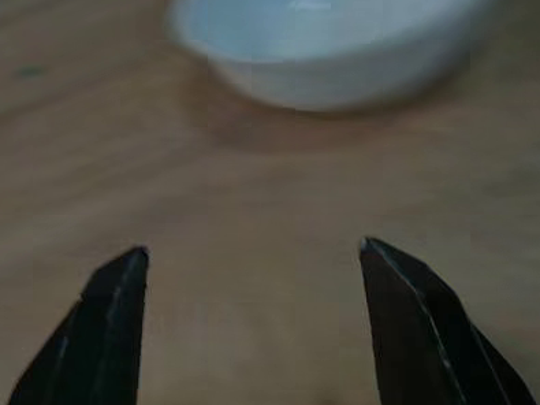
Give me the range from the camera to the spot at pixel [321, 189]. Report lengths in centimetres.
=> 24.1
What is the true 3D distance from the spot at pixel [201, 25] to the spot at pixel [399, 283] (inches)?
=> 9.0
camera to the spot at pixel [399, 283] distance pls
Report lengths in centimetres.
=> 9.2
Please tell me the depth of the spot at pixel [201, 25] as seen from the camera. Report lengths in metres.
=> 0.288
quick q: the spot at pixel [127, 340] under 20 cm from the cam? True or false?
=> true
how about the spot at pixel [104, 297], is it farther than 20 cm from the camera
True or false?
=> false
